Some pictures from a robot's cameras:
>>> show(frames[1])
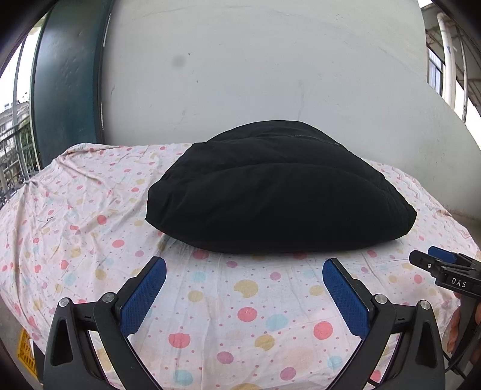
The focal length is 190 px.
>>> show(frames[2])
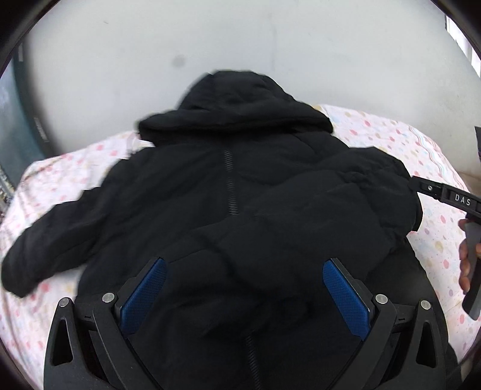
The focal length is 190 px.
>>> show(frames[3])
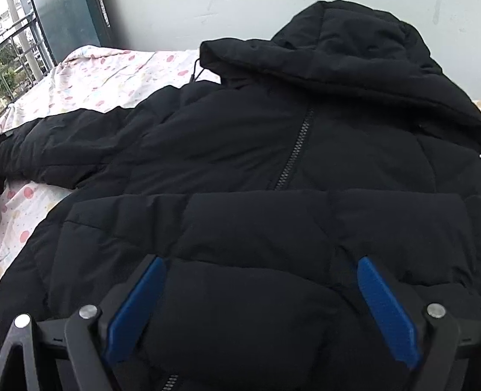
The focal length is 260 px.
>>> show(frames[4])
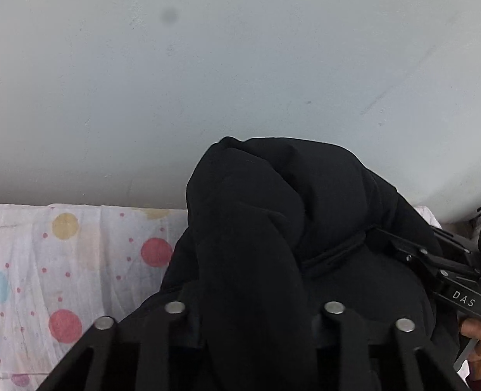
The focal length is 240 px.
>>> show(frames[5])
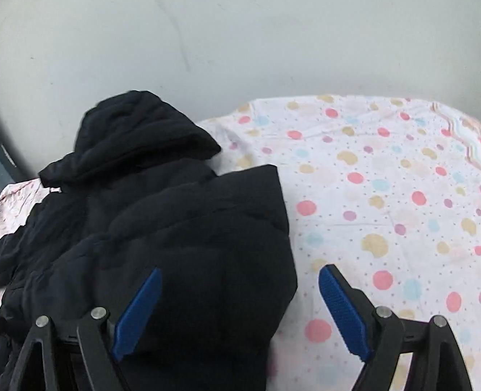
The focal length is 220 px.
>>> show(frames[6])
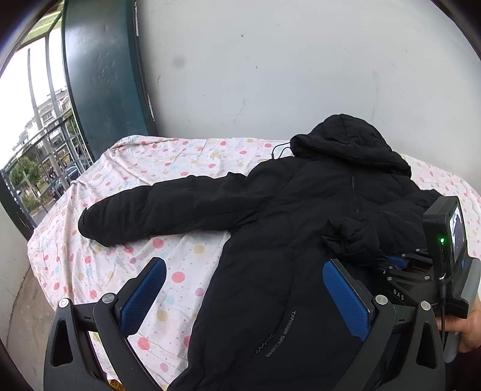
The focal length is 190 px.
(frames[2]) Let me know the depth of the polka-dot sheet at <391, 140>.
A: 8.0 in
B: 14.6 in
B
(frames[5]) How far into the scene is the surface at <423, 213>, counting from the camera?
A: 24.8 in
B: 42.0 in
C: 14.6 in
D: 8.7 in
D
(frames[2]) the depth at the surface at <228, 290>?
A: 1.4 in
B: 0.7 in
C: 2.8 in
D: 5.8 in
D
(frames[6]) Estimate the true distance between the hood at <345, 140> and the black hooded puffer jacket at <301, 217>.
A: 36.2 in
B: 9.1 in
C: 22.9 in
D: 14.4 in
B
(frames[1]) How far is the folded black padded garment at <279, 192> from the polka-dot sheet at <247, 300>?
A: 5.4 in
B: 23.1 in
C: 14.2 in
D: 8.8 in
A
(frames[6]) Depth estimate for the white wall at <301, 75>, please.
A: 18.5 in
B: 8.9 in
A
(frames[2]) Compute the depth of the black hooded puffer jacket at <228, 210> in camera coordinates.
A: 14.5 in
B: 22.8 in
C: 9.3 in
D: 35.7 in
C
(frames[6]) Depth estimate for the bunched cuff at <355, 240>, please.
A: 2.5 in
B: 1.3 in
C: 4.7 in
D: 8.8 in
D
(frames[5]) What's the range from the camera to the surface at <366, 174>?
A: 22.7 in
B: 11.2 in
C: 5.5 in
B
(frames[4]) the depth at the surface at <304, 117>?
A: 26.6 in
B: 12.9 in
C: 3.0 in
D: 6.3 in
B
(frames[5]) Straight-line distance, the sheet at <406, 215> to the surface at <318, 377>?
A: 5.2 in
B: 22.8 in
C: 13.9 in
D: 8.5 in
D
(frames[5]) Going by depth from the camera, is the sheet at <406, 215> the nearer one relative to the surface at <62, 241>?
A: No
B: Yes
B
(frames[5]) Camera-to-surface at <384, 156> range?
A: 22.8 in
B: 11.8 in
B
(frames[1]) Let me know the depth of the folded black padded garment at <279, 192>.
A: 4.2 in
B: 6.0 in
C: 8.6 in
C
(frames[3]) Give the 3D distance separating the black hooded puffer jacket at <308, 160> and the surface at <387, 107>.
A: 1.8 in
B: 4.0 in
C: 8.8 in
B
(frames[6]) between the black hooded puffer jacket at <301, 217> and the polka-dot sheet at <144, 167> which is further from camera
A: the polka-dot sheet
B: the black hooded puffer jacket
A
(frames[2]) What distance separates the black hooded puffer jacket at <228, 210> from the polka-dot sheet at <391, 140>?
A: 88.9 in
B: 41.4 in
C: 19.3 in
C
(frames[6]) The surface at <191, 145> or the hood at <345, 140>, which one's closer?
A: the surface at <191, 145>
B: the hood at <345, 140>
B
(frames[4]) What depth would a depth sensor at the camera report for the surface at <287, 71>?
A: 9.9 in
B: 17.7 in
A
